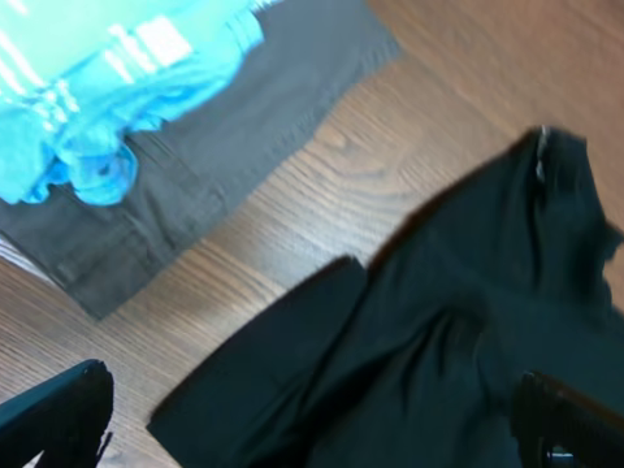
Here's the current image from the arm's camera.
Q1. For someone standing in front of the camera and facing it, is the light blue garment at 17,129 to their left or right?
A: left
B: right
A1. B

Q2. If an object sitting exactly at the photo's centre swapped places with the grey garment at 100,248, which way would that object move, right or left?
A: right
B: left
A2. B

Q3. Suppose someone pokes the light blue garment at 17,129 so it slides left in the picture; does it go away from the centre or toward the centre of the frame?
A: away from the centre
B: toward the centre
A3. A

